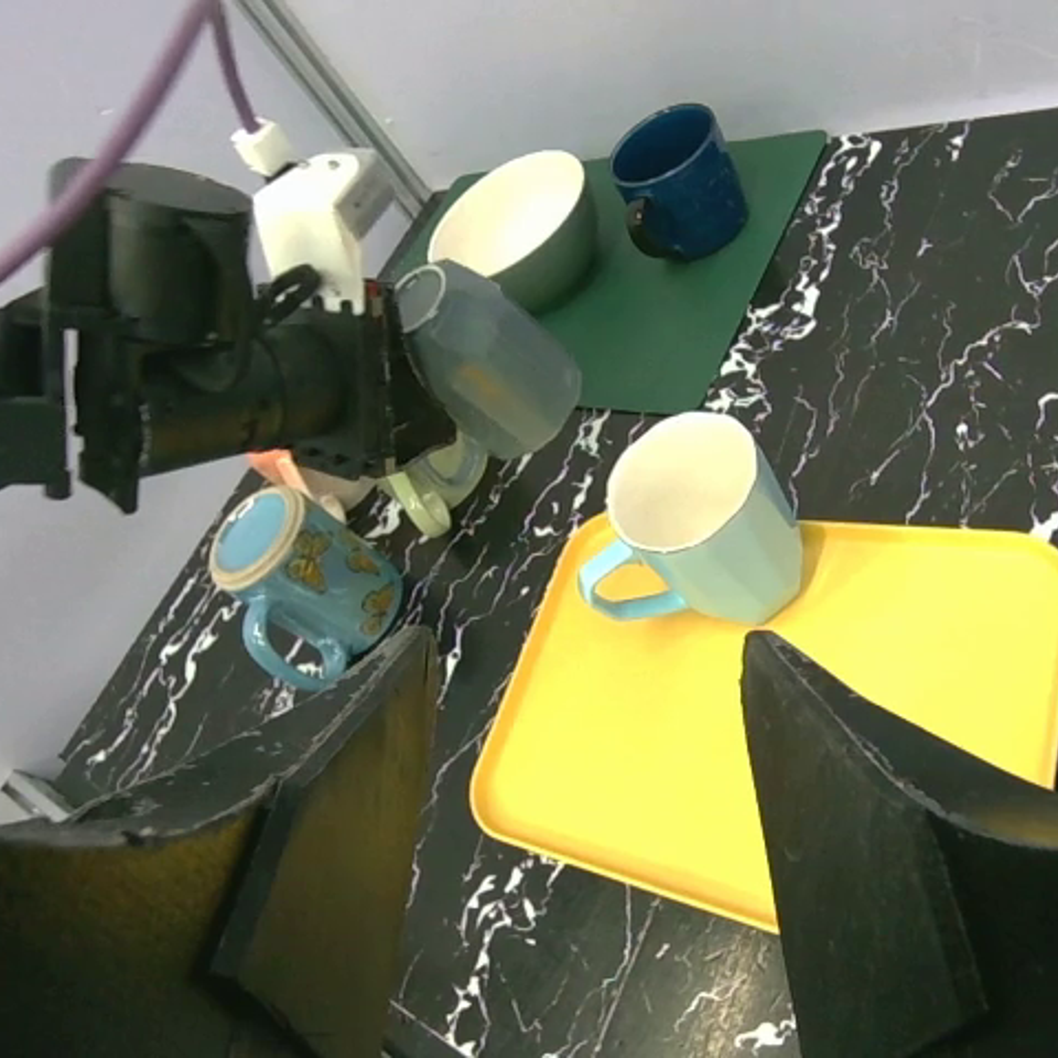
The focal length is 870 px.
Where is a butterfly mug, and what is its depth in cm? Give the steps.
Position in the image: (305, 580)
Edges: (244, 637), (352, 530)
Span in pixels = sqrt((352 - 244)**2 + (637 - 530)**2) = 152 px
True span ~ 10.4 cm
Depth = focal length * true span / span in pixels = 870 * 10.4 / 152 = 59.5 cm
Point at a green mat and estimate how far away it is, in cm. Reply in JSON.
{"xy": [699, 309], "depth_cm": 66.0}
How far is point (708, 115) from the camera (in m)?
0.639
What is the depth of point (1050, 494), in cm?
45.6
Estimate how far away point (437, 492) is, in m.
0.659
